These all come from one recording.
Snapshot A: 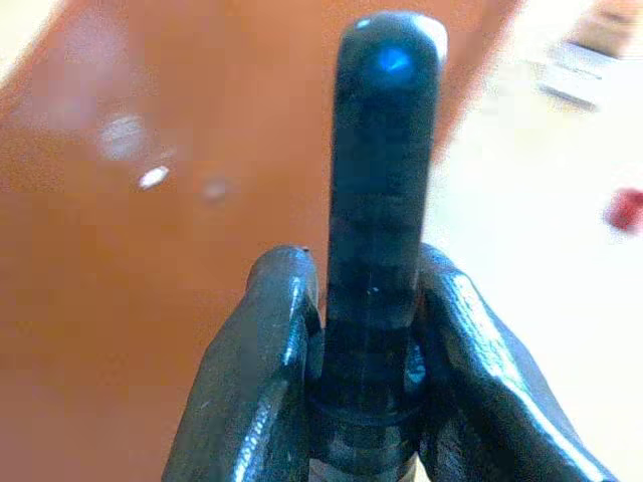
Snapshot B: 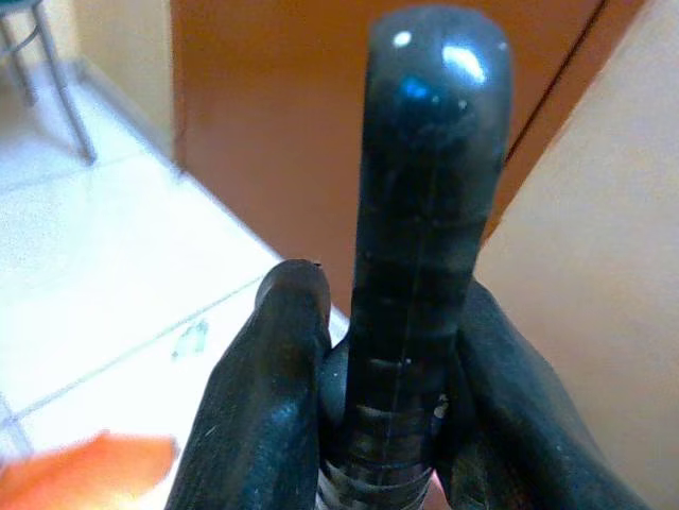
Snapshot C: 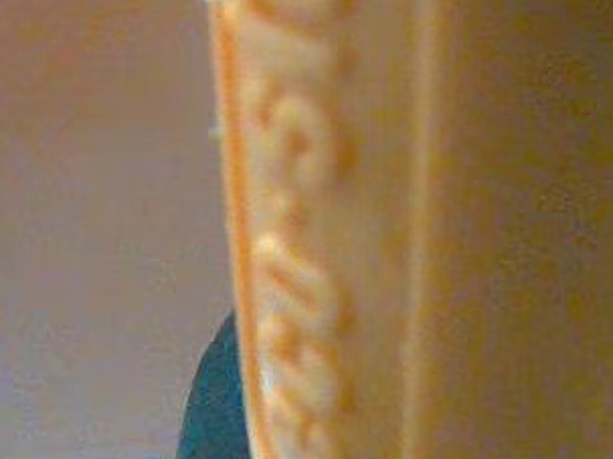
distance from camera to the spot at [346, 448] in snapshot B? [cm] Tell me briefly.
Roughly 7.0 cm.
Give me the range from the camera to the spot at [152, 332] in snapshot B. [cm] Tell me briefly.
Close to 81.3 cm.
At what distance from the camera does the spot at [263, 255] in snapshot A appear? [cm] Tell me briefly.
Approximately 8.4 cm.
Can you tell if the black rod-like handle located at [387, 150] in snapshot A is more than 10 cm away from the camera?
No
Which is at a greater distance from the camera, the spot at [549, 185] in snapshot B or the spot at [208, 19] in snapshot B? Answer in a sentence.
The spot at [208, 19] in snapshot B is further.
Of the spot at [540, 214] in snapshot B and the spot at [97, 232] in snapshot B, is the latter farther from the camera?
Yes
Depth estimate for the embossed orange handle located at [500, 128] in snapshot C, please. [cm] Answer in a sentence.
The depth is 4.7 cm.
